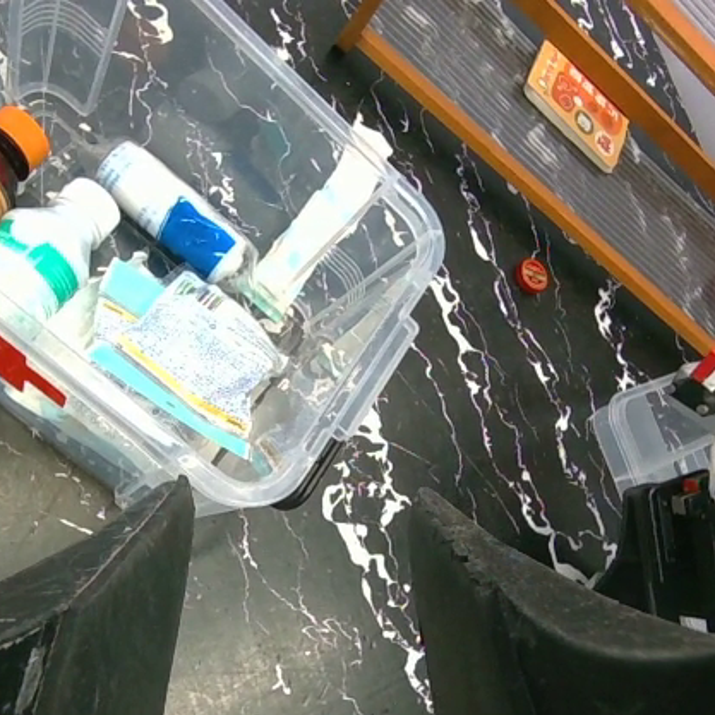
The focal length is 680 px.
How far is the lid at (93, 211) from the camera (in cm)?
30.7
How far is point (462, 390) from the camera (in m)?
0.440
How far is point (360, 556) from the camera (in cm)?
37.7
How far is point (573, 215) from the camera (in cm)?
50.5
